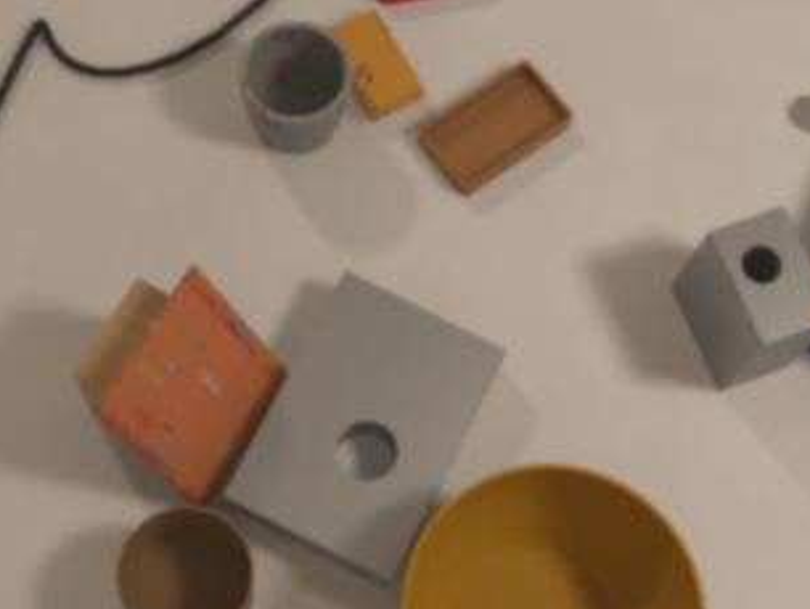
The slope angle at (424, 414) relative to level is 0 degrees.
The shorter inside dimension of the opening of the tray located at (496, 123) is 3.8 centimeters.
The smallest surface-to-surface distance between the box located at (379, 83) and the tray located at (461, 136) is 1.6 centimeters.
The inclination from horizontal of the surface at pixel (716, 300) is 90 degrees.
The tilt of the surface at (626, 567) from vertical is 32 degrees.
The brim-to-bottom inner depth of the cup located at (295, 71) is 4.7 centimeters.
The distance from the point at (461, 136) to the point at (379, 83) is 5.2 centimeters.
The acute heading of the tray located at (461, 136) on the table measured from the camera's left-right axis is 37 degrees.
